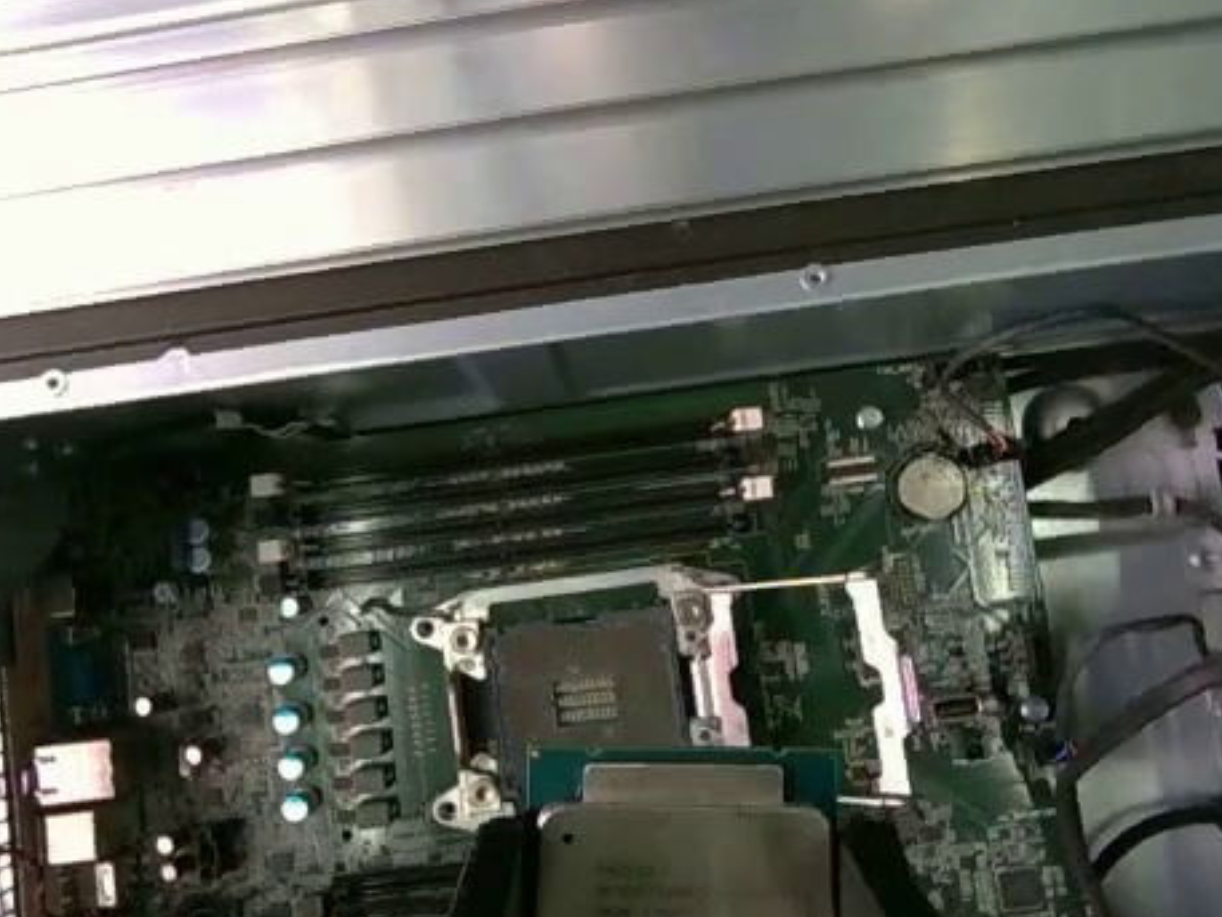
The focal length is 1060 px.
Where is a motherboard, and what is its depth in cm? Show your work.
Position in the image: (327, 632)
Edges: (55, 728), (1048, 663)
Size in the image = √((1048 − 55)² + (728 − 663)²) = 995 px
Physical size ≈ 30.2 cm
Depth = focal length × physical size ÷ size in the image = 1060 × 30.2 ÷ 995 = 32.2 cm
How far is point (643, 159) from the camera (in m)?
0.37
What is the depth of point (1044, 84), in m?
0.36
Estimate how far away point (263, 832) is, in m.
0.33
